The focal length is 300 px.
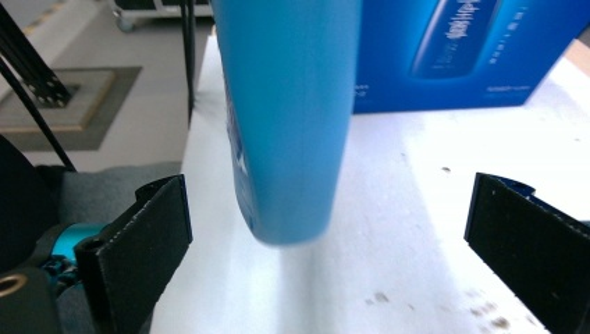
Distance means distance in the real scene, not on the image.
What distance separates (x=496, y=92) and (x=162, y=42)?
1.93 m

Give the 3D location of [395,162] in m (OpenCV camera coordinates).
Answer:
(0.100, -0.004, 0.298)

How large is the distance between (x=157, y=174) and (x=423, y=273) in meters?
0.31

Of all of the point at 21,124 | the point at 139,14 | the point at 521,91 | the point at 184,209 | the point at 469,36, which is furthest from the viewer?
the point at 139,14

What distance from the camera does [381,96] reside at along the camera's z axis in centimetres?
32.5

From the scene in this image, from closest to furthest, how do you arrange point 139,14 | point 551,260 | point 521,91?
point 551,260, point 521,91, point 139,14

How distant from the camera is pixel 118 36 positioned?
74.05 inches

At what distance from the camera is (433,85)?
0.32 meters

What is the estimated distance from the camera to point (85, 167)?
1191 mm

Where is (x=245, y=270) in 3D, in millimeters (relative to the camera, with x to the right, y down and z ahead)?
(-37, 79, 230)

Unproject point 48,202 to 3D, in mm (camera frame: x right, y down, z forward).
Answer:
(-251, 37, 305)

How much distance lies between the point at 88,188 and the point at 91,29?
2132mm

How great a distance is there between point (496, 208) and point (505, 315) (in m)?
0.18

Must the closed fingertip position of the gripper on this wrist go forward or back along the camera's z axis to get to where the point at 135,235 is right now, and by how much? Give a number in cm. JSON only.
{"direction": "back", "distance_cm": 4.1}

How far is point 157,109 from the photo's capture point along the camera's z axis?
4.656ft

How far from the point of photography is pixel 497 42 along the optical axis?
0.934 ft

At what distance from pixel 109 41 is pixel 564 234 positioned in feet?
7.51

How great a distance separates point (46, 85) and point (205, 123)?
59.46 inches

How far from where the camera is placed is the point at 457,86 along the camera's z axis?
0.32 m

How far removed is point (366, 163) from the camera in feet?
0.97

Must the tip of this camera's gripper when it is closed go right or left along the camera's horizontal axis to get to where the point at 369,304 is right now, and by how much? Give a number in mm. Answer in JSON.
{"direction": "right", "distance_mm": 44}

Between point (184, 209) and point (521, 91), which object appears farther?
point (521, 91)

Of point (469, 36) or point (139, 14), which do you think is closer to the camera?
point (469, 36)

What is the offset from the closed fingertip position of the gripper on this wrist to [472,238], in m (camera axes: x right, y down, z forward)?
(0.045, 0.015, -0.021)

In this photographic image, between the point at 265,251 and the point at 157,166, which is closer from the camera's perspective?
the point at 265,251

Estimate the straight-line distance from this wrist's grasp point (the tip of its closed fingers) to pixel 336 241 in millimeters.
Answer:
145

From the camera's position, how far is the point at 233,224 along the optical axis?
256 mm
